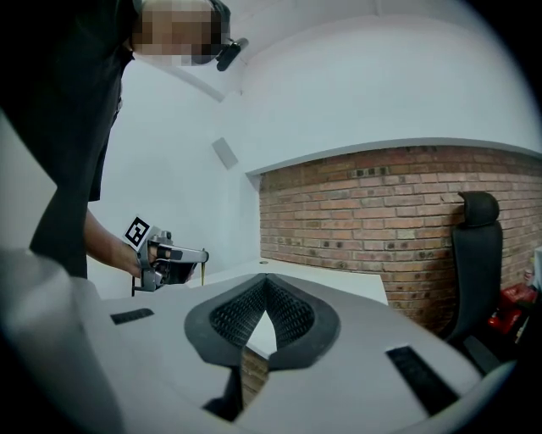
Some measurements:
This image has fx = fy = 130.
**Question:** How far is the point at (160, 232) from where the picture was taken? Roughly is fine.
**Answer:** roughly 0.25 meters

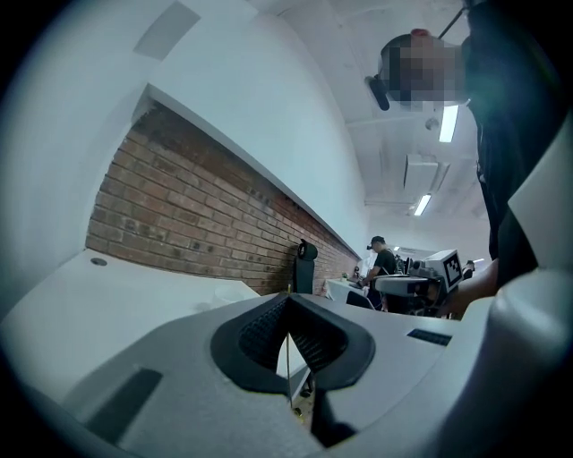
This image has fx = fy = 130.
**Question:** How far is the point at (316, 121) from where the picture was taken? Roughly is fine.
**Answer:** roughly 1.10 meters

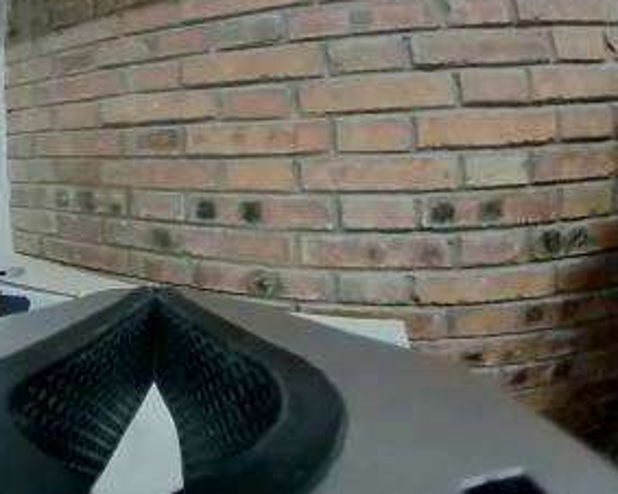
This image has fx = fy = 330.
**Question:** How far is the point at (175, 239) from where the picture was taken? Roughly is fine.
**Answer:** roughly 0.56 meters

